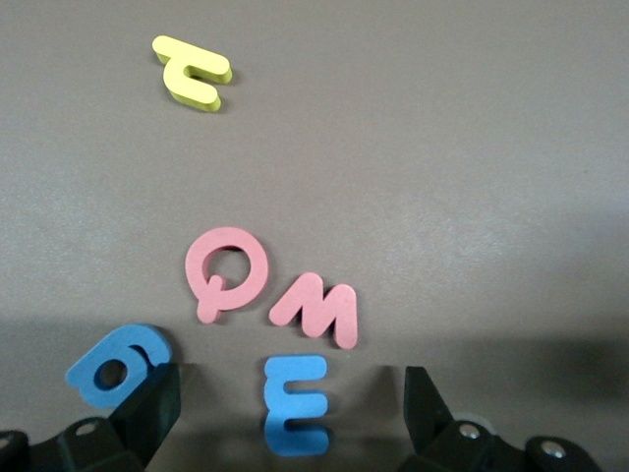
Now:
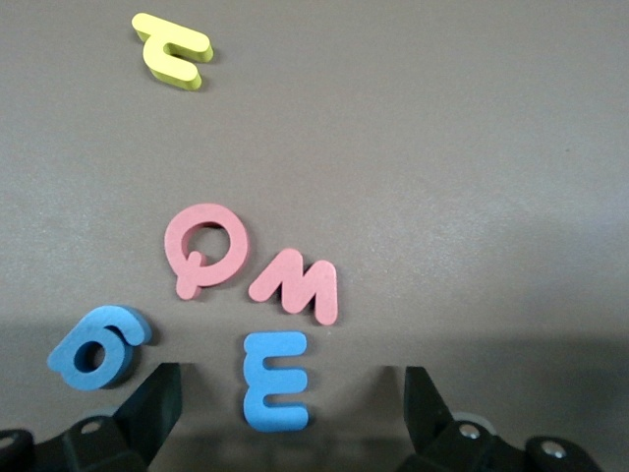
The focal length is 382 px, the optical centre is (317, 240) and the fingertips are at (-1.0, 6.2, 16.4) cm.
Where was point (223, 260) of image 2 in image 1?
[244, 284]
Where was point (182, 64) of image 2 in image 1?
[202, 87]
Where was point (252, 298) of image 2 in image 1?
[272, 322]
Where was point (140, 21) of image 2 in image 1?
[160, 43]
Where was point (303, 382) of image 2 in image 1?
[324, 407]
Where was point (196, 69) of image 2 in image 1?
[215, 91]
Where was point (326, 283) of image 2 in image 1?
[346, 307]
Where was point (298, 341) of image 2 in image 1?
[318, 366]
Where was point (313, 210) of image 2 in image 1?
[331, 233]
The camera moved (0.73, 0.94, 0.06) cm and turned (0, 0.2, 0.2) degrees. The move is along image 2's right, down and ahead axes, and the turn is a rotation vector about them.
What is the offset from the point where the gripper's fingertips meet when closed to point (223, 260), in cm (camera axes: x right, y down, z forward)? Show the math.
Same point in image 1: (244, 284)
Lens distortion: small
Corrected for the turn = (244, 284) rotated by (0, -0.2, -0.2) degrees = (243, 284)
Shift in y = 284 − 260 = 24 px
Pixels from centre = 284 − 240 = 44 px
Depth = (focal length × move down − pixels from centre × move ahead) ÷ shift = (382 × 0.94 − 44 × 0.06) ÷ 24 = (359.08 − 2.64) ÷ 24 = 356.44 ÷ 24 = 14.9 cm
Right of the camera = (x − centre x) × depth ÷ focal length = (223 − 317) × 14.9 ÷ 382 = -3.7 cm
Down from the camera = (y − centre y) × depth ÷ focal length = (260 − 240) × 14.9 ÷ 382 = 0.8 cm
Offset = (right, down, depth) − fingertips = (-3.7, 0.8, 14.9) − (-1.0, 6.2, 16.4) = (-2.7, -5.4, -1.5) cm
Would the fingertips close on that exact spot? no
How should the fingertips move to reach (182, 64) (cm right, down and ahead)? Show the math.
Same point in image 1: (202, 87)
Lens distortion: small
Corrected for the turn = (202, 87) rotated by (0, -0.2, -0.2) degrees = (200, 87)
Shift in y = 87 − 64 = 23 px
Pixels from centre = 87 − 240 = -153 px
Depth = (focal length × move down − pixels from centre × move ahead) ÷ shift = (382 × 0.94 − (-153) × 0.06) ÷ 23 = (359.08 − (-9.18)) ÷ 23 = 368.26 ÷ 23 = 16.0 cm
Right of the camera = (x − centre x) × depth ÷ focal length = (182 − 317) × 16.0 ÷ 382 = -5.7 cm
Down from the camera = (y − centre y) × depth ÷ focal length = (64 − 240) × 16.0 ÷ 382 = -7.4 cm
Offset = (right, down, depth) − fingertips = (-5.7, -7.4, 16.0) − (-1.0, 6.2, 16.4) = (-4.7, -13.6, -0.4) cm
Would the fingertips close on that exact spot? no
